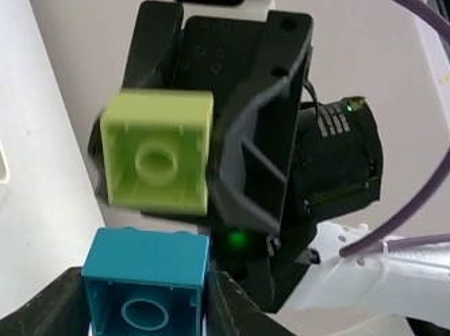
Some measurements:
Suppose a fan blew on the yellow-green lego @ (x=156, y=132) from the side that faces the centre of the picture. Which way would it get pushed, right or left?
Answer: left
If this picture were projected onto a translucent screen, which side would the yellow-green lego @ (x=156, y=132) be on for someone watching from behind it: right or left?
Answer: right
